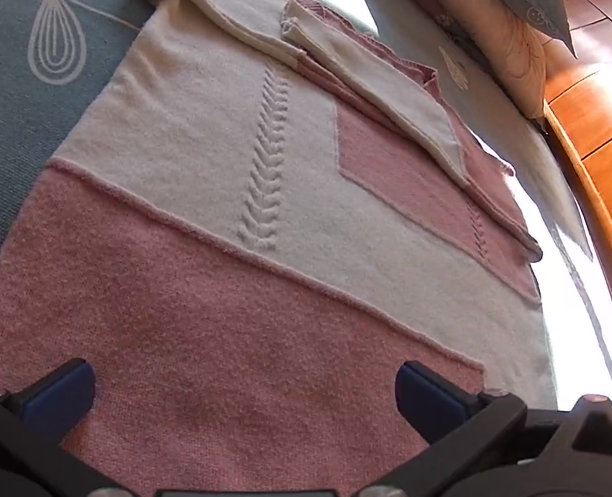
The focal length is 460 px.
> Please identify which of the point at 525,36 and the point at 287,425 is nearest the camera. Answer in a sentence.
Checking the point at 525,36 against the point at 287,425, the one with less depth is the point at 287,425.
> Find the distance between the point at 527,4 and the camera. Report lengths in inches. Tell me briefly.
The point at 527,4 is at a depth of 34.6 inches.
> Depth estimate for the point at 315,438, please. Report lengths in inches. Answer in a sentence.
The range from the camera to the point at 315,438 is 7.4 inches.
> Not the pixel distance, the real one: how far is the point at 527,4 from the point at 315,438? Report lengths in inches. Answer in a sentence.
The point at 315,438 lies at a distance from the point at 527,4 of about 42.5 inches.
